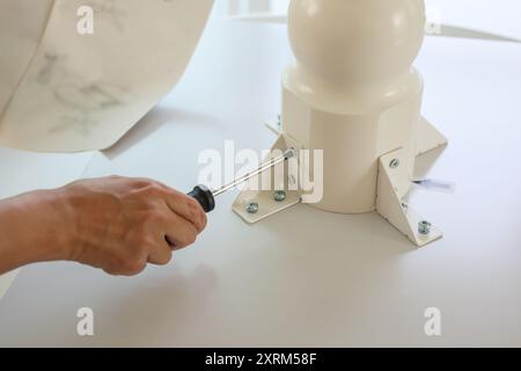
The metal bracket at (x=396, y=202) — depth? In inches, please. Leave out the unit.
=> 40.3
how big is the metal bracket at (x=396, y=202) lengthwise
In inches, please. Leave out the unit.
=> 4.0
What width must the gripper clear to close on the metal bracket at (x=396, y=202)? In inches, please. Leave out the unit.
=> 1.7
So how far away from us is the screwdriver in this picture? In inches, please. Leave out the unit.
=> 40.1
